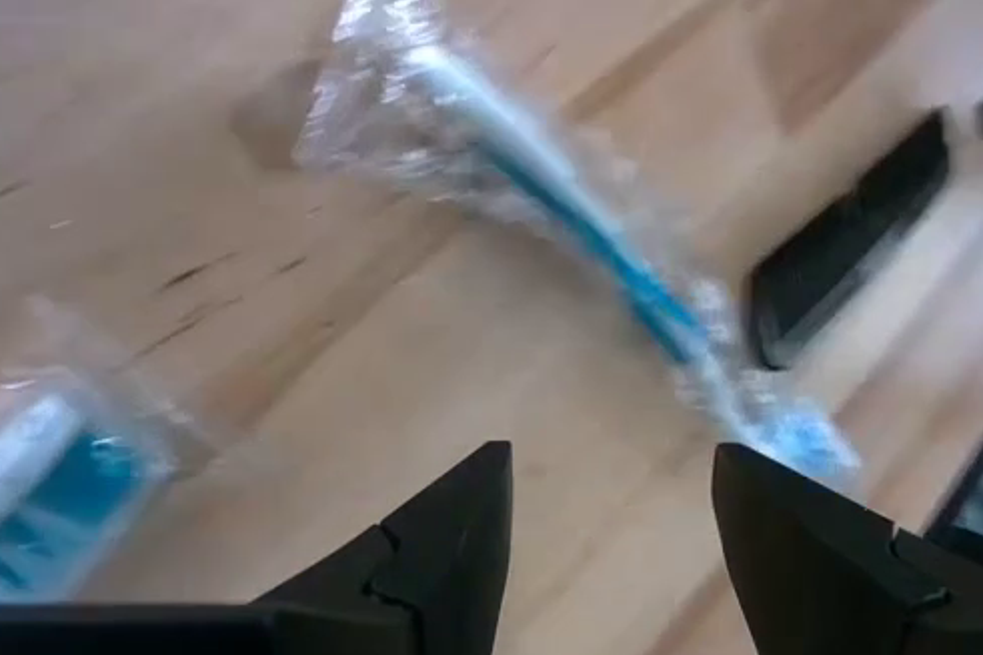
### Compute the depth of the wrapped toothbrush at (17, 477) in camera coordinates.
Around 0.085 meters.

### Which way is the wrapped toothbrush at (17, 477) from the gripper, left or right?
Left.

